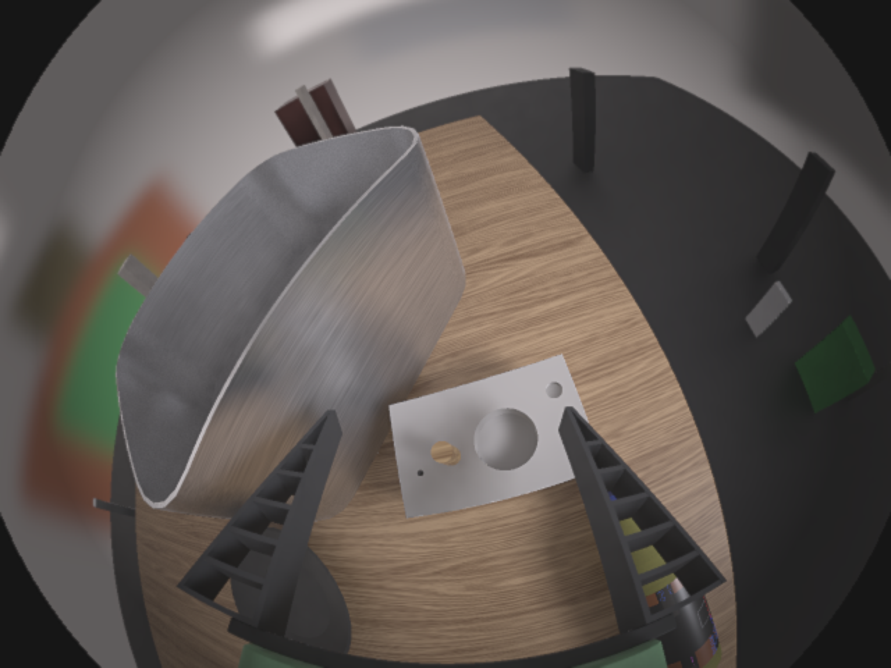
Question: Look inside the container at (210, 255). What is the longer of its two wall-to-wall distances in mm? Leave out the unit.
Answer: 304

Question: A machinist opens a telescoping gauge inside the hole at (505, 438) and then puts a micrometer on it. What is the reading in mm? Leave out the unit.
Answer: 38

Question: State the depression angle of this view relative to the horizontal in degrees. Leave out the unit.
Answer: 57

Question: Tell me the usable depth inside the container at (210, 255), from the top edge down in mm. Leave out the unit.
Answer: 149

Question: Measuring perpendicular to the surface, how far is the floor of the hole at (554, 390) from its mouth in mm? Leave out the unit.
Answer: 4

